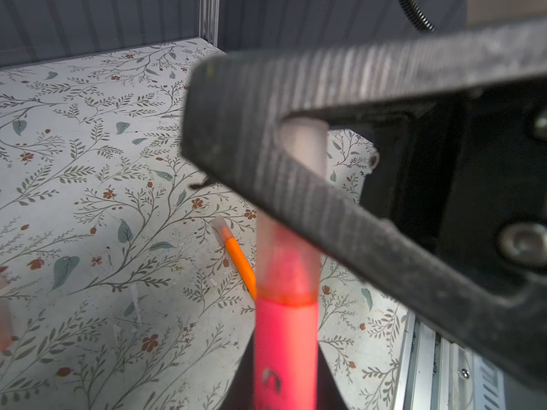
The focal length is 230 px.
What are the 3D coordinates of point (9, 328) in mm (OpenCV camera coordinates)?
(-224, 98, 204)

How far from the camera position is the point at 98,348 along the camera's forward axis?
0.687 feet

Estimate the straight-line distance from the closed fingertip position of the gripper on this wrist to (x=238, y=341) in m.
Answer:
0.169

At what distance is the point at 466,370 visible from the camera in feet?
0.888

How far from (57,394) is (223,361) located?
0.128 meters

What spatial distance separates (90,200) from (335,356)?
337mm

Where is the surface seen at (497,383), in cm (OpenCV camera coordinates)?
(27.7, 20.6, 27.4)

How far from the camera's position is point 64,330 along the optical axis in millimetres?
212

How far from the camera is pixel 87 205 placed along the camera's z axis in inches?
11.24

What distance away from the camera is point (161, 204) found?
311 millimetres

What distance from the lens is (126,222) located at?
28.5cm

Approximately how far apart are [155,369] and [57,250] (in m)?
0.157

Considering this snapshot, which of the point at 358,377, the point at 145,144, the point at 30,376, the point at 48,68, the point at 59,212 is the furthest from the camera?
the point at 48,68

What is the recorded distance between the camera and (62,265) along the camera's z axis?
0.791ft

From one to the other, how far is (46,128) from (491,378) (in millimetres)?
668

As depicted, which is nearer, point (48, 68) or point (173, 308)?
point (173, 308)

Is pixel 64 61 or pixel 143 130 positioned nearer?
pixel 143 130

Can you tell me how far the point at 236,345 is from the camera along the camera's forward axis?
23.5 centimetres

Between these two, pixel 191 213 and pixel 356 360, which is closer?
pixel 356 360

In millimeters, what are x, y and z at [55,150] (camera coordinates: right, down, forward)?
(-292, -69, 320)

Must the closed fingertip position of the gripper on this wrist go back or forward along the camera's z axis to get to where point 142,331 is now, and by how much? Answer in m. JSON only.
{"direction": "forward", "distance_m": 0.130}

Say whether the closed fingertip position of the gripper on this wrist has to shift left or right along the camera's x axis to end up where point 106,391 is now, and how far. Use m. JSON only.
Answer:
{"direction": "left", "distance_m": 0.139}

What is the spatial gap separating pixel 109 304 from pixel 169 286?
0.173 ft

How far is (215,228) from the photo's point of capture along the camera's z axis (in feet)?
1.015

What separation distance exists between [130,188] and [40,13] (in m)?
0.379

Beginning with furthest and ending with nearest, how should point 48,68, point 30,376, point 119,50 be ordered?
point 119,50 > point 48,68 > point 30,376

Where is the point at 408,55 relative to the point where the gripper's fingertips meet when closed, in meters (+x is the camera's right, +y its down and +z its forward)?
(0.020, -0.075, -0.056)
